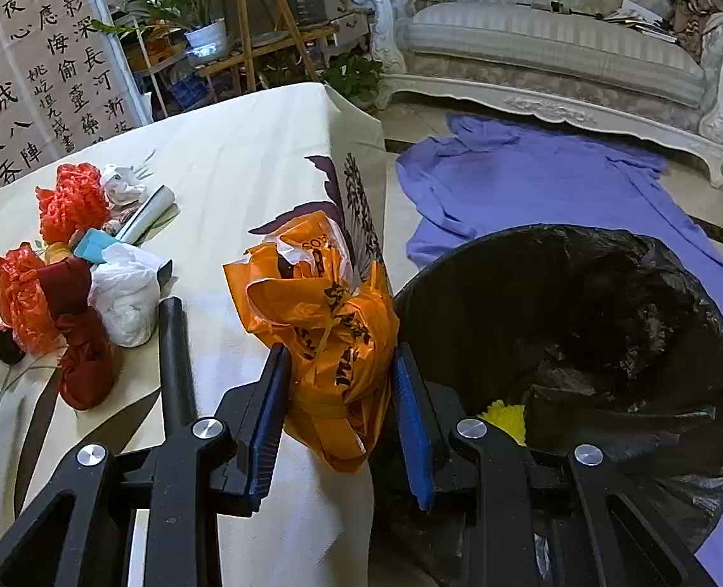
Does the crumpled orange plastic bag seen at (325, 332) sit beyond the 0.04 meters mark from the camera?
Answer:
yes
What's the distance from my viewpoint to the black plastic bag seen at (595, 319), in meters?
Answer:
0.300 meters
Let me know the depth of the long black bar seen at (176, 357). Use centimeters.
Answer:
16.0 centimeters
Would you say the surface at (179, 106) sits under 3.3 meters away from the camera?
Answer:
yes
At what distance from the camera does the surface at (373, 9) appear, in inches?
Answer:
54.2 inches
